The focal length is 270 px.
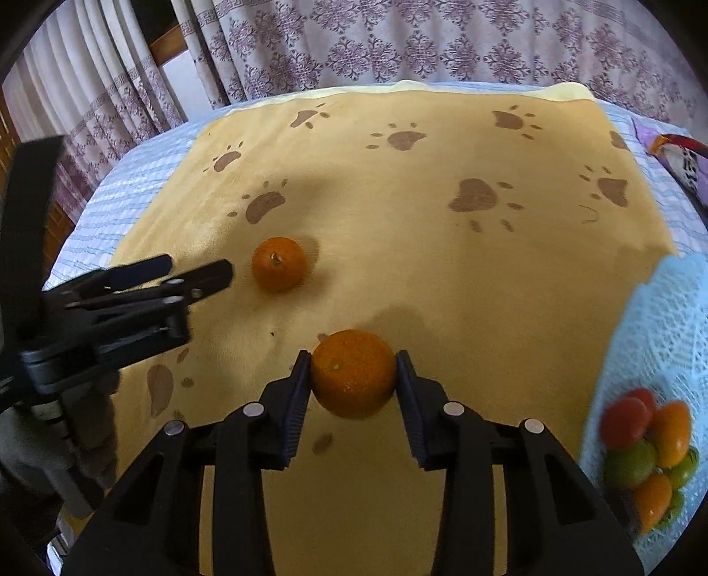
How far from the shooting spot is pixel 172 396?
0.530ft

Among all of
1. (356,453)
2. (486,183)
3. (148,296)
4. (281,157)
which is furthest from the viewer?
(281,157)

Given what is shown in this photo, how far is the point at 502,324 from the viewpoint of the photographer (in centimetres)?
13.6

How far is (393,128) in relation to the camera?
266 millimetres

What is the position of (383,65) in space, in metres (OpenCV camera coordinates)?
(0.078, -0.547, 0.491)

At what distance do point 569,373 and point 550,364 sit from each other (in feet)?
0.046

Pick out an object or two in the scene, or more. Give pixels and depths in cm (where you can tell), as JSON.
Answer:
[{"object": "yellow paw-print blanket", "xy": [398, 275], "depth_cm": 17.1}, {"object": "pale blue lace-patterned basket", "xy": [655, 337]}, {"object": "held orange", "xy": [353, 380], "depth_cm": 9.9}]

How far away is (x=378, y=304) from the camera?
16.5cm

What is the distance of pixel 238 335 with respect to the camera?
0.580ft

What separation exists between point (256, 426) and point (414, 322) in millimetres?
106

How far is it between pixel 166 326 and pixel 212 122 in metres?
0.497

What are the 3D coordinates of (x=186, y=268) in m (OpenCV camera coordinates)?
(-0.153, -0.020, 0.220)

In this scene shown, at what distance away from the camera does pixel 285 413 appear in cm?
7.8

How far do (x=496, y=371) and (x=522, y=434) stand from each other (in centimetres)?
6.9

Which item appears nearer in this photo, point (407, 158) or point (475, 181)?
point (475, 181)

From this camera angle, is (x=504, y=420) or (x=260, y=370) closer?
(x=504, y=420)

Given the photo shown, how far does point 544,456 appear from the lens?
0.050 m

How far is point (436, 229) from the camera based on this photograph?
0.181m
